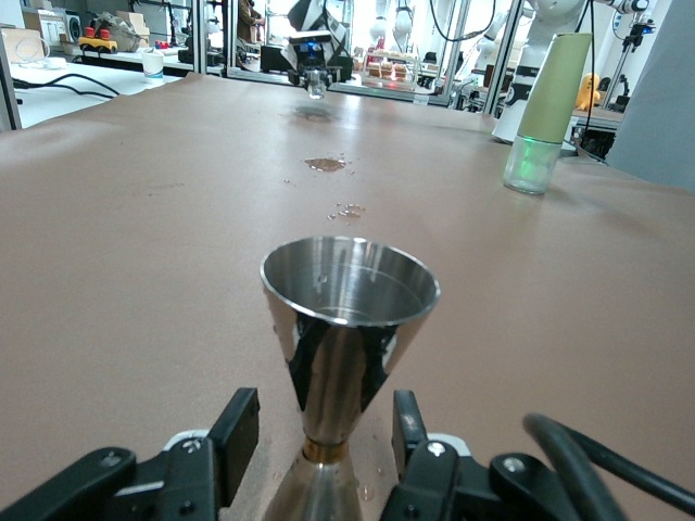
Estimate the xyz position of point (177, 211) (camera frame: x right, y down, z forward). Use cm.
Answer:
(-17.8, -5.5, 43.1)

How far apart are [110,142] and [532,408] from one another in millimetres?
658

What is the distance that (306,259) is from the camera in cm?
13.0

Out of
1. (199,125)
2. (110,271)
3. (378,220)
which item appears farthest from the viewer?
(199,125)

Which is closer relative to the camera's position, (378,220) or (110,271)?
(110,271)

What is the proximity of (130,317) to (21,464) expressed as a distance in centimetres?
10.7

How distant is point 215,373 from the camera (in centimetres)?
23.6

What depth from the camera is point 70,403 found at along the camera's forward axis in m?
0.205

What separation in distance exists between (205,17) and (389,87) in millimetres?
1095

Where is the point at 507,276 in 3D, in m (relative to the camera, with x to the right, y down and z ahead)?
(0.149, 0.011, 0.400)

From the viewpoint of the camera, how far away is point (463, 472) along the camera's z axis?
11.1 cm

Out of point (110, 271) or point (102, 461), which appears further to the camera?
point (110, 271)

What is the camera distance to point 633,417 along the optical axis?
25.0 centimetres

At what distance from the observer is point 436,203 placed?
56.9 centimetres

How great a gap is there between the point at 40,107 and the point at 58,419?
2.730 feet

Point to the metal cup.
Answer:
[349, 316]

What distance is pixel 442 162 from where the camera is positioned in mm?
806

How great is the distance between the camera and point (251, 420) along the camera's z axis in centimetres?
15.1
